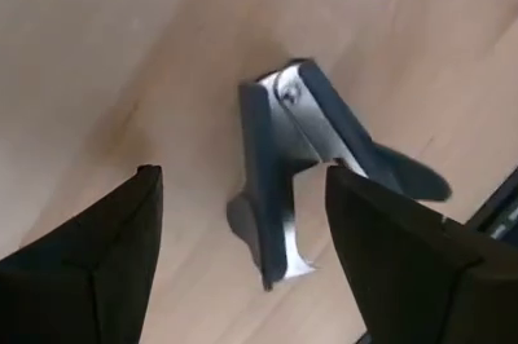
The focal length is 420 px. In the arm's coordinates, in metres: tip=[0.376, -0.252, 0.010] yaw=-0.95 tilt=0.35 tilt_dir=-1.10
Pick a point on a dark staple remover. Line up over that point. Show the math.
Dark staple remover: pixel (290, 170)
Where the gripper would land: (234, 171)
Offset right in the picture ≈ 0.013 m
Offset up in the picture ≈ 0.002 m
Picture right, in the arm's axes = (cos(yaw), sin(yaw)) = (cos(-0.95), sin(-0.95)) = (0.582, -0.813)
Picture up, in the arm's axes = (-sin(yaw), cos(yaw)) = (0.813, 0.582)
Move = offset right × picture right + offset up × picture up = 0.013 × (0.582, -0.813) + 0.002 × (0.813, 0.582) = (0.009, -0.009) m
Goal = tip + move = (0.376, -0.252) + (0.009, -0.009) = (0.385, -0.261) m
Distance to move = √(0.009² + (-0.009)²) = 0.013 m
Lined up to begin with (within 0.02 m)? 0.013 < 0.02, so yes
